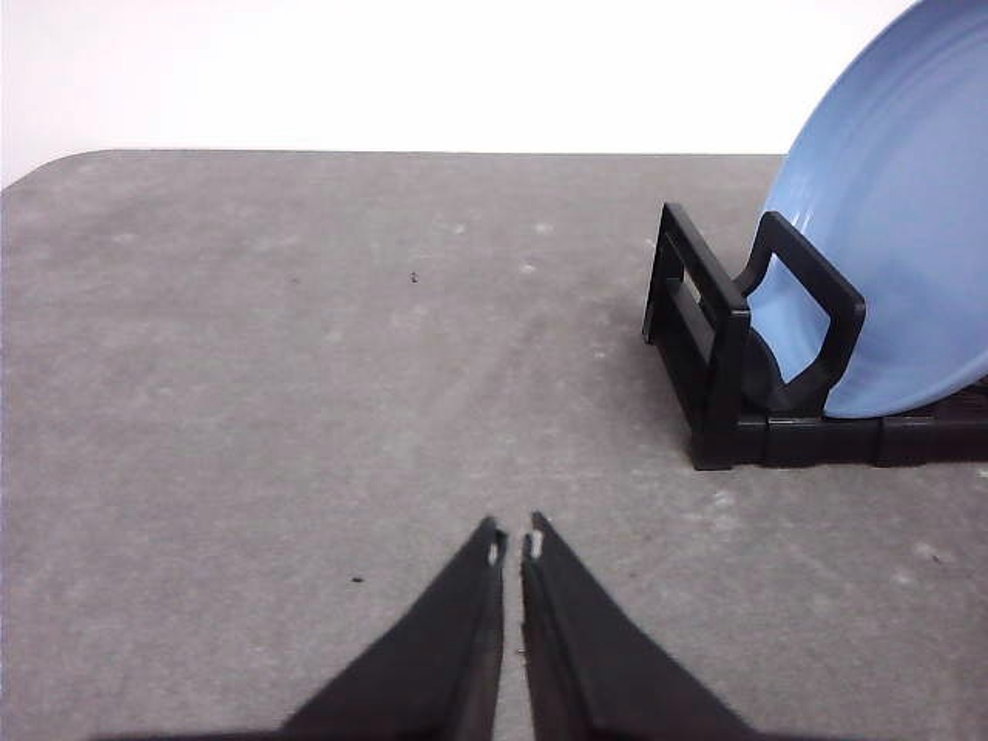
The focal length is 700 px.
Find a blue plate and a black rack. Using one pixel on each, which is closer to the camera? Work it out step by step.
Blue plate: at (883, 176), depth ≈ 35.6 cm
Black rack: at (746, 416), depth ≈ 31.0 cm
Comparison: 31.0 < 35.6
Closer to the camera: black rack
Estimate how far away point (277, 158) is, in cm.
66.8
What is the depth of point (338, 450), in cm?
31.6
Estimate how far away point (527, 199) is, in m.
0.589
